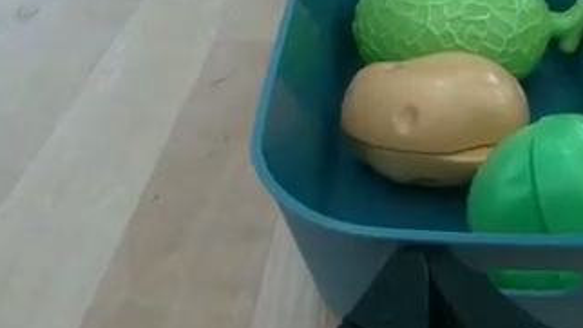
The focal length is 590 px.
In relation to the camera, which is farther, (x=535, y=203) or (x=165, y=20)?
(x=165, y=20)

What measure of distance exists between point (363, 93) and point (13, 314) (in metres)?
0.12

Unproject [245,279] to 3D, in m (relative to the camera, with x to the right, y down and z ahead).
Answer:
(-0.013, 0.034, 0.175)

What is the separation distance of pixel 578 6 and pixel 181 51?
164 millimetres

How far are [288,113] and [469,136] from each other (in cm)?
5.2

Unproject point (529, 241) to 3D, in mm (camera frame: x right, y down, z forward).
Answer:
(43, 14, 100)

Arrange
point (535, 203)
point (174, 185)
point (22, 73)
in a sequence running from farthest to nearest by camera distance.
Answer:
point (22, 73) > point (174, 185) > point (535, 203)

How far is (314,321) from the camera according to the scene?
162 millimetres

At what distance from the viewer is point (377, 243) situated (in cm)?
10.9

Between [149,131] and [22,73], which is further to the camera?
[22,73]

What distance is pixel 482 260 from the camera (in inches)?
4.13

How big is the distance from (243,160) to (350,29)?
0.209 ft

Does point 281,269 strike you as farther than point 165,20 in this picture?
No

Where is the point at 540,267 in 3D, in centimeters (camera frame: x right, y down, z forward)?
(4.7, 2.0, 10.5)

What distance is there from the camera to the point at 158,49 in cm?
27.0

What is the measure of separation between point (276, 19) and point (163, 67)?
0.187ft

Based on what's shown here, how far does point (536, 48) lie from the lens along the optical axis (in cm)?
19.2

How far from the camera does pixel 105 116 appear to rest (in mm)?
240

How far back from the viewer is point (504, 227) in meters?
0.13

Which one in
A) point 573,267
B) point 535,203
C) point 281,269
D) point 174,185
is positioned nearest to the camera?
point 573,267

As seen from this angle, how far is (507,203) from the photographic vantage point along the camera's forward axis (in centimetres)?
13.2

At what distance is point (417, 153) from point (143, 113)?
0.12 metres

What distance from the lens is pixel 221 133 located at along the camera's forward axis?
0.23 meters
